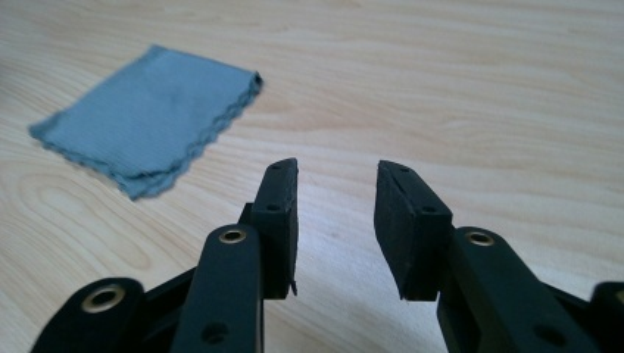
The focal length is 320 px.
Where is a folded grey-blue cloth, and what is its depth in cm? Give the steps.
Location: (147, 116)
Endpoints: (87, 165), (236, 67)
Size in pixels = √((236 − 87)² + (165 − 67)²) = 178 px
Actual size ≈ 12.6 cm
Distance = focal length × actual size / size in pixels = 320 × 12.6 / 178 = 22.7 cm
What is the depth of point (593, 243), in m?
0.136
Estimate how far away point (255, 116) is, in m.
0.216
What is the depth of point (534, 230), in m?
0.143
